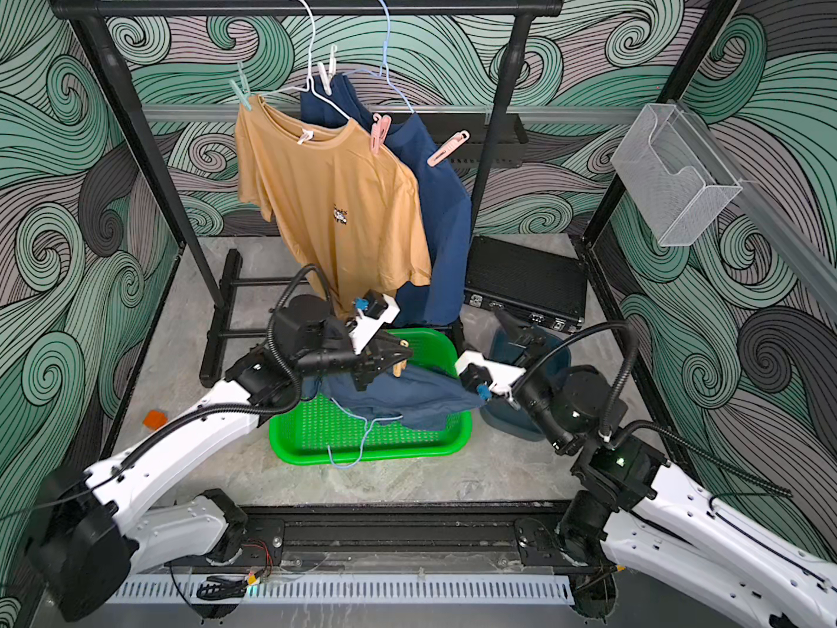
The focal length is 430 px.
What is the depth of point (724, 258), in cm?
81.8
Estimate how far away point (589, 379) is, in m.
0.516
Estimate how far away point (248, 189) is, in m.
0.927
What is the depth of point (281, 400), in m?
0.555
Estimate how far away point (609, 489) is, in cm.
51.1
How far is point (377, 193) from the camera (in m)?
0.684
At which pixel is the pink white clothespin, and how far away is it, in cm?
(443, 151), 59.6 cm
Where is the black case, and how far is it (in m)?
(550, 294), 1.033 m
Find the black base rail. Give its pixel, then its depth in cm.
(324, 537), 76.6 cm
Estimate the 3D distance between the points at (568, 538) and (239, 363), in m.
0.563
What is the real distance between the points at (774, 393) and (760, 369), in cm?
4.3
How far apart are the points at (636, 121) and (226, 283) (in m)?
1.014
